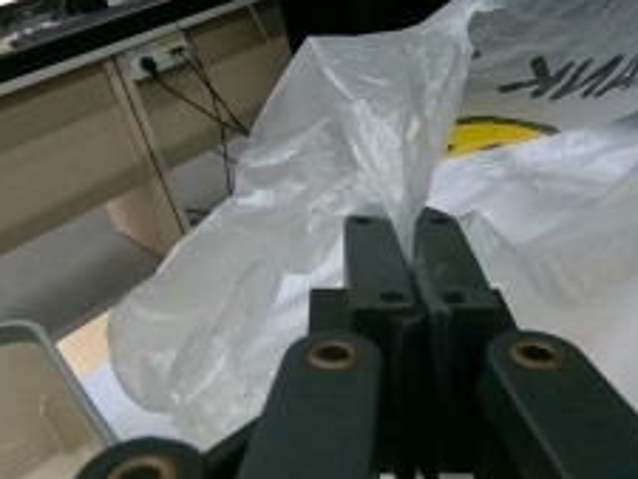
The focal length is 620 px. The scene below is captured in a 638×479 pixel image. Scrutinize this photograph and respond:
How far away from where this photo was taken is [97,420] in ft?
0.83

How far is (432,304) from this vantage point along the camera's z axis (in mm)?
83

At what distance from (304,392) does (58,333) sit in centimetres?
191.7

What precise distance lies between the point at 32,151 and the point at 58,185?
0.11 m

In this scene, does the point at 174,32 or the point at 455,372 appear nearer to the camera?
the point at 455,372

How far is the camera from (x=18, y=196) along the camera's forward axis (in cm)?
151.2

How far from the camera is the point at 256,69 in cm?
181.1

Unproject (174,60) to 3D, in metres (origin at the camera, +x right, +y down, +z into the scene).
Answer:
(-0.386, -0.479, 1.646)

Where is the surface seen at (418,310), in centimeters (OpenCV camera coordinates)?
(1.4, 1.0, 8.5)

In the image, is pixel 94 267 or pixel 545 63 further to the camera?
pixel 94 267

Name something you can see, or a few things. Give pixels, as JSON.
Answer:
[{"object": "clear plastic bag", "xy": [596, 86]}]

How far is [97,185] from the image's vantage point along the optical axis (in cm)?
163.0

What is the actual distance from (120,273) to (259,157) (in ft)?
6.46

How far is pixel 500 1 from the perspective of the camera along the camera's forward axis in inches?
6.80

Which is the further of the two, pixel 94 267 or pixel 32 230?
pixel 94 267

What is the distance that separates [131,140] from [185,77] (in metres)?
0.22

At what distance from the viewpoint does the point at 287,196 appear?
0.565ft

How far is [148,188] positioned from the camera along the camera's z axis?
176.9 centimetres
